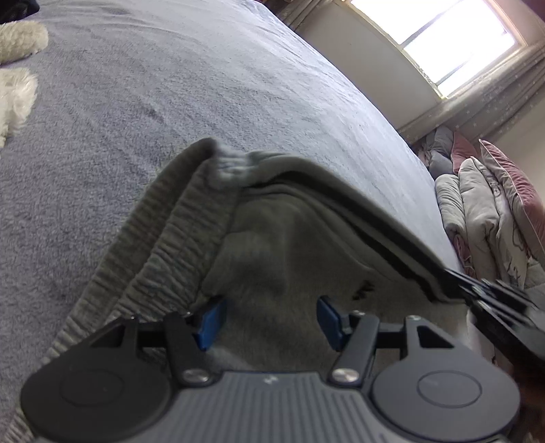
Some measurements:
Need depth of point (254, 395) from the camera. Give it in centimeters.
Answer: 5.0 cm
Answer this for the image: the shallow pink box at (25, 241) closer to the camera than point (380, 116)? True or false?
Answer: I can't answer that: there isn't a shallow pink box in the photo.
